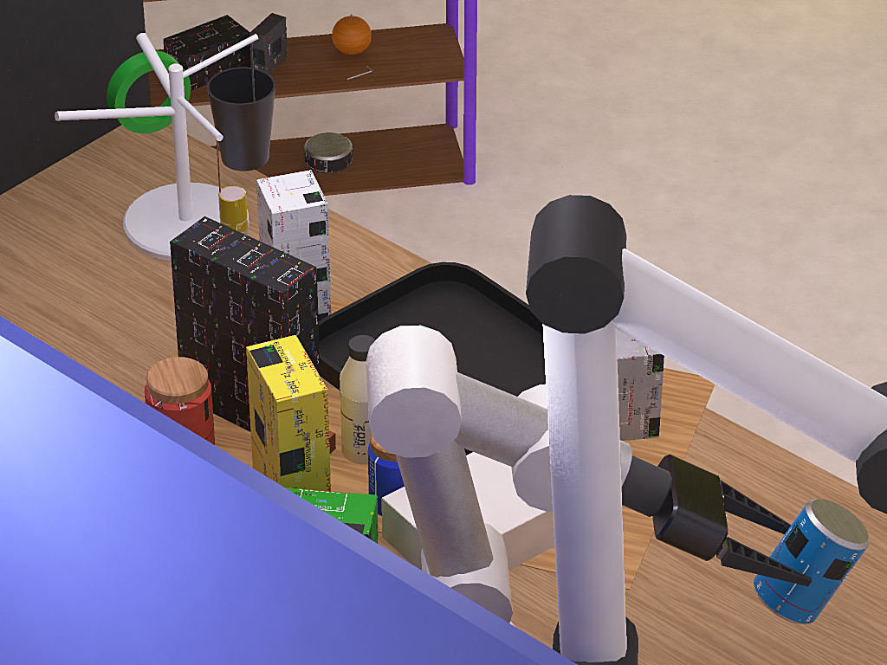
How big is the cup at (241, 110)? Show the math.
Real size ≈ 12.8 cm
Endpoints: (241, 67), (241, 171)
Size in the image = 171 - 67 = 104 px
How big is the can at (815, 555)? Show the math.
Real size ≈ 12.6 cm
Endpoints: (775, 613), (847, 510)
Size in the image = √((847 - 775)² + (613 - 510)²) = 126 px
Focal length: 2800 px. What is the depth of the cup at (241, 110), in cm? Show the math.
Depth = focal length × real size / size in the image = 2800 × 12.8 / 104 = 344.6 cm
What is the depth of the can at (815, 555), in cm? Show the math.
Depth = focal length × real size / size in the image = 2800 × 12.6 / 126 = 280.0 cm
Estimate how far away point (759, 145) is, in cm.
501.0
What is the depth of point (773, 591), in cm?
279.5
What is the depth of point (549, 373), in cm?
246.1
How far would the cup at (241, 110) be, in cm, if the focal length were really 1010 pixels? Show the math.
Depth = focal length × real size / size in the image = 1010 × 12.8 / 104 = 124.3 cm
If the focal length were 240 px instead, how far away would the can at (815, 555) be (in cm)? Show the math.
Depth = focal length × real size / size in the image = 240 × 12.6 / 126 = 24.0 cm
